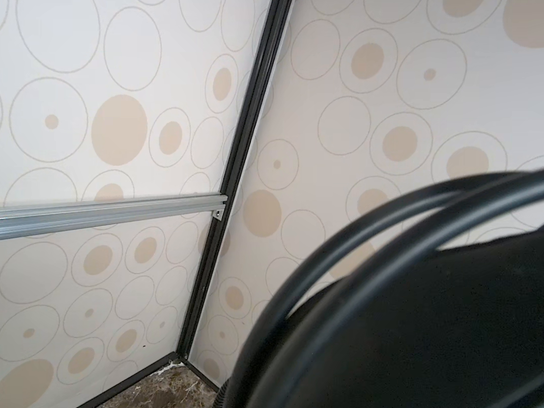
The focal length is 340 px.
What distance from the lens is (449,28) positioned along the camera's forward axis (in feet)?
2.07

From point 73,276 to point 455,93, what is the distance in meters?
0.71

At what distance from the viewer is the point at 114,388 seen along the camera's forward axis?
0.71 metres

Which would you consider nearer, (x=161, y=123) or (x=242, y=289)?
(x=161, y=123)

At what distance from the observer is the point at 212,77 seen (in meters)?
0.67

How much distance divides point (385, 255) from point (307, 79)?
28.30 inches

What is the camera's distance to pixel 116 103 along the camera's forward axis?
0.51 metres

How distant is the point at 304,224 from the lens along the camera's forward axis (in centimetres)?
76.0

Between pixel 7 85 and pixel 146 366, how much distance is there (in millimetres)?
682

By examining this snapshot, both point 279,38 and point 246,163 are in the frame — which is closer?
point 279,38

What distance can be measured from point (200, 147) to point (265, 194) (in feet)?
0.60

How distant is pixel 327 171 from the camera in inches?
28.83

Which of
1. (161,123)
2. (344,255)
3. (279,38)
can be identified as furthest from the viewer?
(279,38)

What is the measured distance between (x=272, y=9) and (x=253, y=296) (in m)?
0.59

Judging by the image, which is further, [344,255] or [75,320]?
[75,320]

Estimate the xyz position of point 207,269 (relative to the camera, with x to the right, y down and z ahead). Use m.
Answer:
(-0.172, 0.162, 0.867)

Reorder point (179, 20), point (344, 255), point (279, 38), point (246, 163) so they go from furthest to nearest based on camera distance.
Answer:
point (246, 163) → point (279, 38) → point (179, 20) → point (344, 255)

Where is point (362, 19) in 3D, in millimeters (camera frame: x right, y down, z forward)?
(160, -313, 693)

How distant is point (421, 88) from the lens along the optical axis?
65.2cm

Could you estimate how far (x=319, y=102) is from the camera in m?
0.74

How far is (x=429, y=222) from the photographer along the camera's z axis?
2.80 inches

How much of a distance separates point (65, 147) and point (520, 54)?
2.251 ft

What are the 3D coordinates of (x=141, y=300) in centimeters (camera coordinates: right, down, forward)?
(-29.7, 20.5, 72.5)
